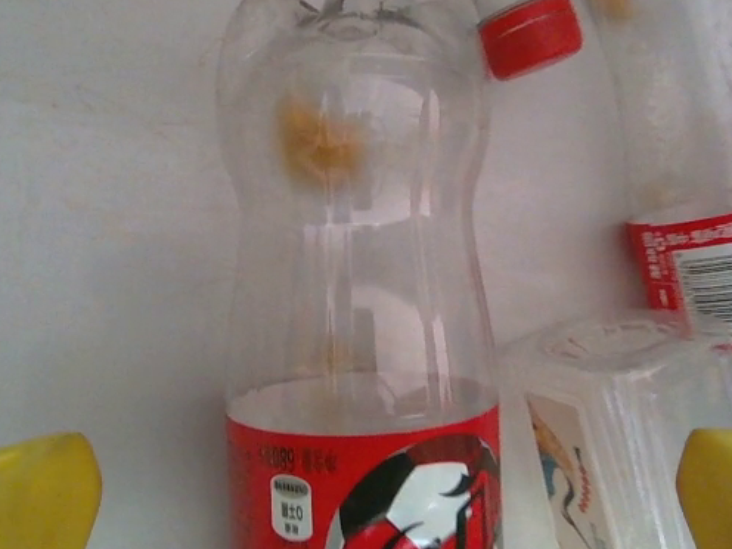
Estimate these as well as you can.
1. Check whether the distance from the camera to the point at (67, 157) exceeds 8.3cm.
yes
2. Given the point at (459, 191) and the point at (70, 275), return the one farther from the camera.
the point at (459, 191)
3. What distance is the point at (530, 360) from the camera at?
20.2cm
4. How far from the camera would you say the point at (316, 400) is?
12.5cm
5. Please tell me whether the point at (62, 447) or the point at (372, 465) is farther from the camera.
the point at (372, 465)
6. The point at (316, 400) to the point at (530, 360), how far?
10.3cm
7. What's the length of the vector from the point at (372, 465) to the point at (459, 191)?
11.2cm
